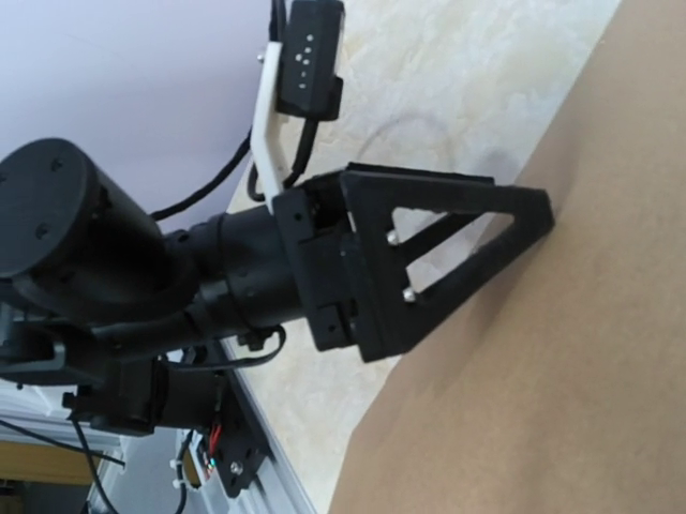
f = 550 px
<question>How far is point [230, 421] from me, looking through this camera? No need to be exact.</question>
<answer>47 cm</answer>
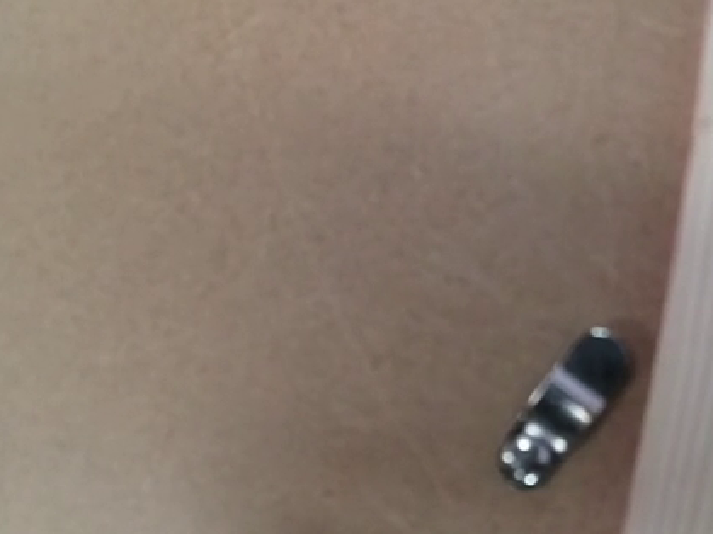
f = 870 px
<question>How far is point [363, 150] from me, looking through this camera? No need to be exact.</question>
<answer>12 cm</answer>
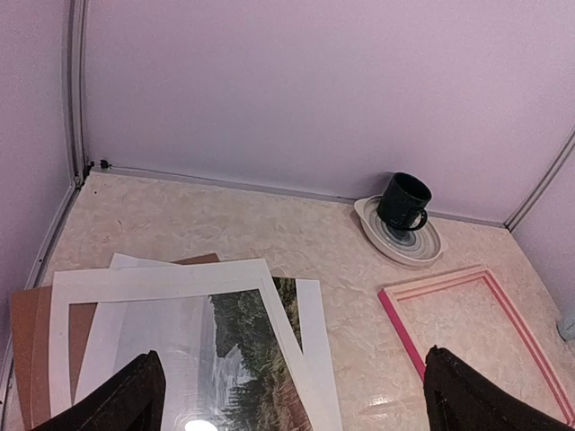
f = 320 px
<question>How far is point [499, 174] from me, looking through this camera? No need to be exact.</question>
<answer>71 cm</answer>
